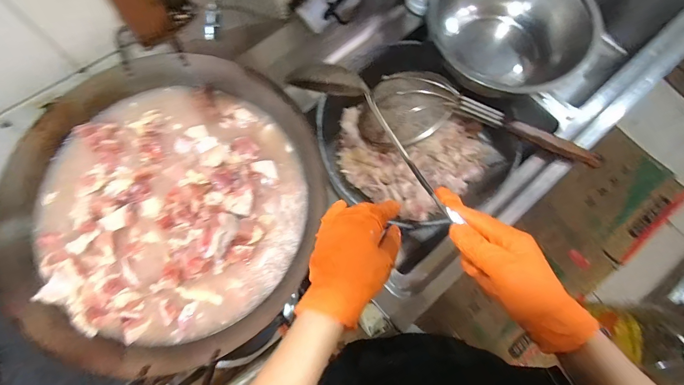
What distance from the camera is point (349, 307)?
0.378 meters

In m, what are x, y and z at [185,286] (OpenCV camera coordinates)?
(-0.238, 0.143, 0.536)

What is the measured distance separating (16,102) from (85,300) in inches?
13.99

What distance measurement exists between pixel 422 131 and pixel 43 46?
2.303 feet

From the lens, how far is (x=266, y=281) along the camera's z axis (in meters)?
0.542

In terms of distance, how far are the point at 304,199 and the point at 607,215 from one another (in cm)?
163.5

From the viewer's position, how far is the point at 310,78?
405mm

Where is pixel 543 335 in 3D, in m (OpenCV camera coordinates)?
(0.190, 0.134, 0.331)

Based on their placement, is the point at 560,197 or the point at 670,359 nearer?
the point at 670,359

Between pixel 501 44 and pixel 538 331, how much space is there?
2.506ft

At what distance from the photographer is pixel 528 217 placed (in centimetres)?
159.1

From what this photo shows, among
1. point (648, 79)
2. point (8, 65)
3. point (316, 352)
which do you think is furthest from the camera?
point (648, 79)

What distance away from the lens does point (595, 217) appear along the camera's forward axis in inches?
63.13

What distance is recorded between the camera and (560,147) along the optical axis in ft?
2.515

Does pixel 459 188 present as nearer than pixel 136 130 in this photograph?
No

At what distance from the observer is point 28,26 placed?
19.90 inches

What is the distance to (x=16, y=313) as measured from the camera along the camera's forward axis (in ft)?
1.580

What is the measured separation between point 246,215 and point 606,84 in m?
0.907

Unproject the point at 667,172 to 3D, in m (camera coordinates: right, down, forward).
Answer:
(1.542, -0.096, 1.669)

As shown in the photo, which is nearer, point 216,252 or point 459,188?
point 216,252

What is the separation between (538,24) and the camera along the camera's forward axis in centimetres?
81.5

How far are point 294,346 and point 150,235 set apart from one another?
32.8 cm

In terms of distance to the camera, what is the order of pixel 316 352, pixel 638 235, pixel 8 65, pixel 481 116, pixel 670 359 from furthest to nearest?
pixel 638 235
pixel 670 359
pixel 481 116
pixel 8 65
pixel 316 352
